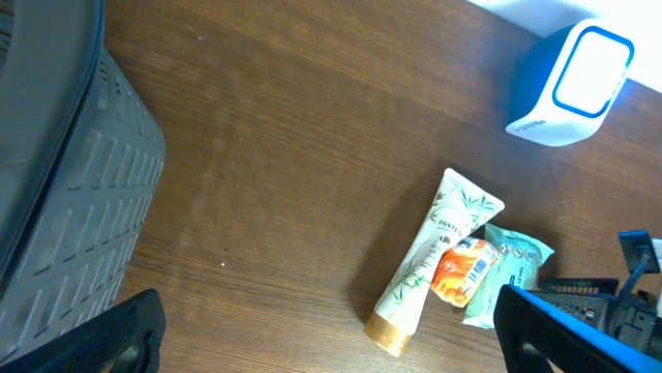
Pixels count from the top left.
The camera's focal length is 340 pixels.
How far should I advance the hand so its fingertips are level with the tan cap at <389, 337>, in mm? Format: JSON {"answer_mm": 177}
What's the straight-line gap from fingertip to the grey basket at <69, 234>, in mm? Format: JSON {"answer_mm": 134}
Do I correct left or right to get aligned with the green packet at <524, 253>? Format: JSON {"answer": "right"}
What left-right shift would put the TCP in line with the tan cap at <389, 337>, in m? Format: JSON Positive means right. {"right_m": 0.061}
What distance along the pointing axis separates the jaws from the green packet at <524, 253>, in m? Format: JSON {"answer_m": 0.240}
